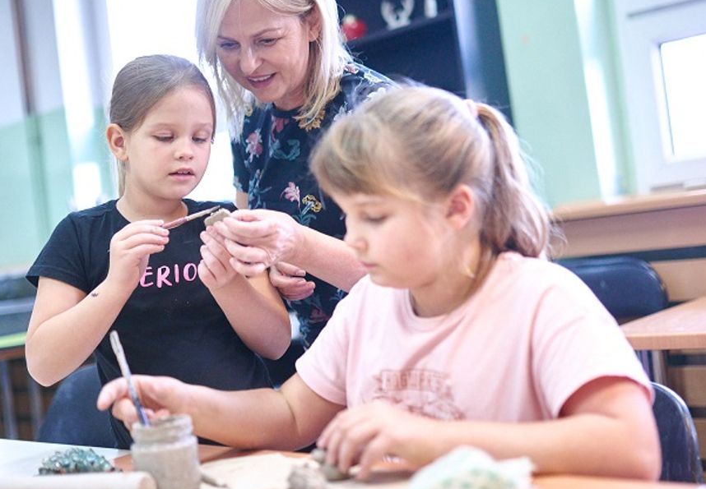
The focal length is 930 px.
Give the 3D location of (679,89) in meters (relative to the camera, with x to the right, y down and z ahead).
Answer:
(1.08, -0.52, 3.15)

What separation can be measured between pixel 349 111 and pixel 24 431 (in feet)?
12.5

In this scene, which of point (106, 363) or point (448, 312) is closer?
point (448, 312)

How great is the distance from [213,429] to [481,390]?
0.39m

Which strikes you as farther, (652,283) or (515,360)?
(652,283)

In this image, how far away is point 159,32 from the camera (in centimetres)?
489

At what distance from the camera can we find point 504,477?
807 millimetres

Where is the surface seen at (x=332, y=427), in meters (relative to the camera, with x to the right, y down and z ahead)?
(-0.02, 0.19, 0.99)

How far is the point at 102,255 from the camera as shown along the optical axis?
63.5 inches

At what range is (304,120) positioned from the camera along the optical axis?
174 cm

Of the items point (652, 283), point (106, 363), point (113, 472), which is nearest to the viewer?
point (113, 472)

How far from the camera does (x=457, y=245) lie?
1.13 meters

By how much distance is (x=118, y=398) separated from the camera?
1.19 metres

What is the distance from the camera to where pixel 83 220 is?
5.46ft

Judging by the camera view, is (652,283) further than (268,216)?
Yes

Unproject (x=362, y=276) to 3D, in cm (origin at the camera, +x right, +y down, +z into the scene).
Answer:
(2, 5, 157)

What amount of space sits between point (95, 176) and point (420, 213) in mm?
4300

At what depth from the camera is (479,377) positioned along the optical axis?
1.09 metres

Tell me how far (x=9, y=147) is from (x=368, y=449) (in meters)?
4.83

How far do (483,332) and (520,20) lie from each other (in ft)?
7.92

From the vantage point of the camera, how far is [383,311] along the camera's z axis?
1.23 m

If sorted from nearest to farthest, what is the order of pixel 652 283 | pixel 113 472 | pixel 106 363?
pixel 113 472, pixel 106 363, pixel 652 283

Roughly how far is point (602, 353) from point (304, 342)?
0.98 metres
